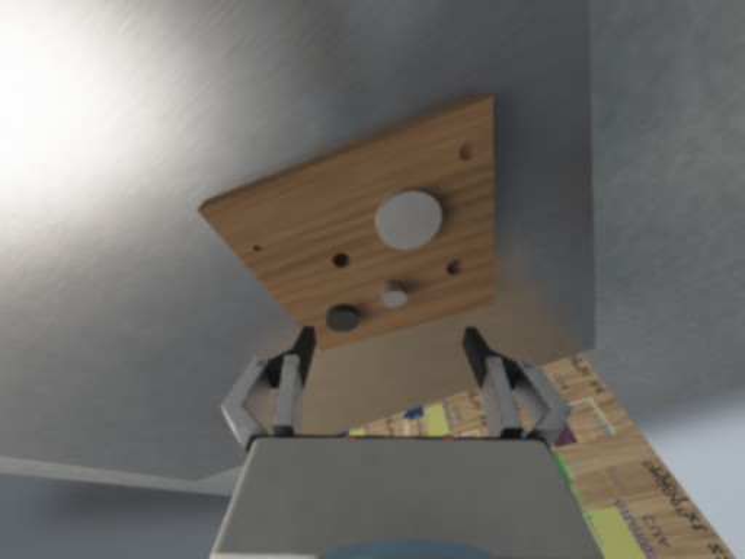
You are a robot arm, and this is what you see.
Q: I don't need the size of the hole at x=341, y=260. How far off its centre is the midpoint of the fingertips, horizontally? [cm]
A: 3 cm
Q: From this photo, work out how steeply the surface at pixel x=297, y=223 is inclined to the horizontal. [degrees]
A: 0 deg
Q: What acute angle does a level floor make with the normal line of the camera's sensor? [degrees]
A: 47 deg
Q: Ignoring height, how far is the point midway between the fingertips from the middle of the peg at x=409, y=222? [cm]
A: 3 cm
